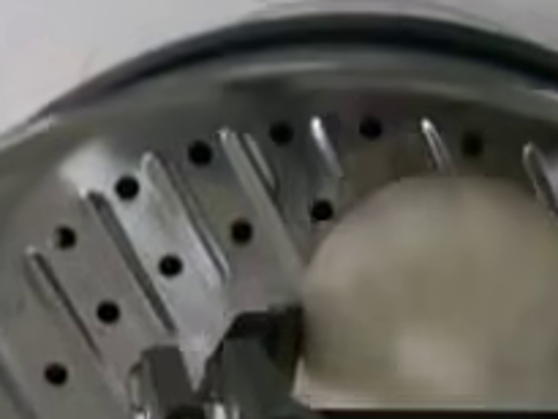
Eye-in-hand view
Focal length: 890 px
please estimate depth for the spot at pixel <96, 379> About 27.6 centimeters.
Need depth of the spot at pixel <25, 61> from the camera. About 39.9 centimeters.
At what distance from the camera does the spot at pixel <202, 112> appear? About 24.4 centimeters.
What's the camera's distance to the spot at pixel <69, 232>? About 26.4 centimeters.
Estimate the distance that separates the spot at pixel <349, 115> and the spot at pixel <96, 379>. About 10.8 centimeters.
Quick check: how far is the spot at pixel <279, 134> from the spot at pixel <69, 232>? About 6.6 centimeters.
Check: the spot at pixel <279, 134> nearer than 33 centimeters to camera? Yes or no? Yes.
